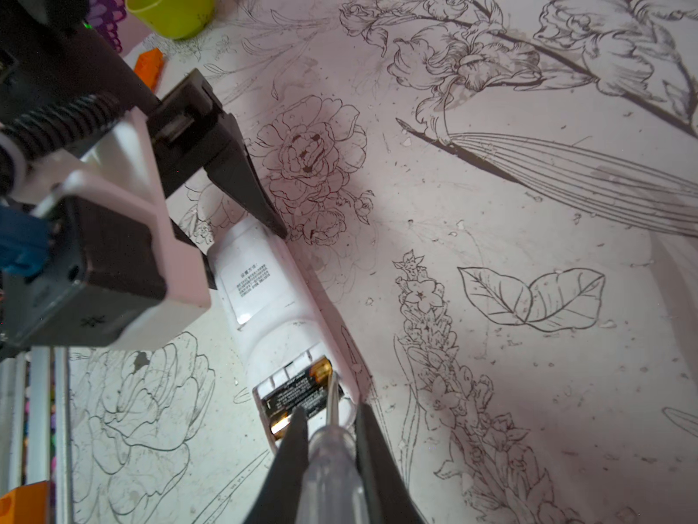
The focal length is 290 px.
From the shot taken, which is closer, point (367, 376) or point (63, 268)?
point (63, 268)

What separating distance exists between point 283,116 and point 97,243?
22.2cm

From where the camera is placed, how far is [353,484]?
6.5 cm

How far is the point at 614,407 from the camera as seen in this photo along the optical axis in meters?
0.14

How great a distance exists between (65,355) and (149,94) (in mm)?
237

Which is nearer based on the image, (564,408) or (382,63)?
(564,408)

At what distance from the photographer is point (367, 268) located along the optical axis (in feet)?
0.62

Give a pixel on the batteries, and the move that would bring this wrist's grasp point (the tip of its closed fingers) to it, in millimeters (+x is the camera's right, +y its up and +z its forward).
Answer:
(299, 394), offset (-20, -20, 67)

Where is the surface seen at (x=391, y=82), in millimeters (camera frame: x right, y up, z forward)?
(33, 135, 237)

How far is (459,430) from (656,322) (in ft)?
0.33

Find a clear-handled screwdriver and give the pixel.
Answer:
[331, 463]

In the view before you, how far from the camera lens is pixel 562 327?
153 millimetres

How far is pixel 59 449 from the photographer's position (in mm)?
210

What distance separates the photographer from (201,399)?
0.19 meters

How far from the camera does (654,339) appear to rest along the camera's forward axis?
0.14m

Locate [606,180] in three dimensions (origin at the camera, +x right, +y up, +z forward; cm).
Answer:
(13.9, 4.2, 16.9)

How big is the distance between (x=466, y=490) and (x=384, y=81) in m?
0.26

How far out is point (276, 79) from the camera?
0.921ft

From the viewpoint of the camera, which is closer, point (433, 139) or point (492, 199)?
point (492, 199)
